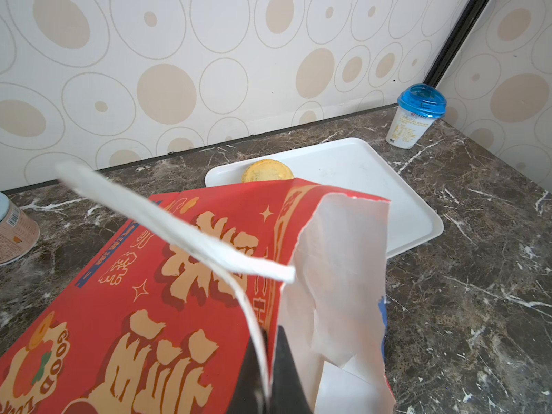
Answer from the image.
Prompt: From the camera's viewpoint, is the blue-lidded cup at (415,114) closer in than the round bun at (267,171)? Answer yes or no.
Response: no

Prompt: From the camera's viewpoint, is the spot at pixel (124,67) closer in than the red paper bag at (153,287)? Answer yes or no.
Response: no

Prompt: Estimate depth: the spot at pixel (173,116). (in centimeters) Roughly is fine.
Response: About 46 centimeters from the camera.

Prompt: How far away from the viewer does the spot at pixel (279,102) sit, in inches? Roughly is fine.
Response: Roughly 22 inches.

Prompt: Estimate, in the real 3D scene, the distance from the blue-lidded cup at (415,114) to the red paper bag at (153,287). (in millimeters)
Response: About 569 millimeters, straight-line.

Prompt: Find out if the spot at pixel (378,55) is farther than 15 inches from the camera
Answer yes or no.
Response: yes

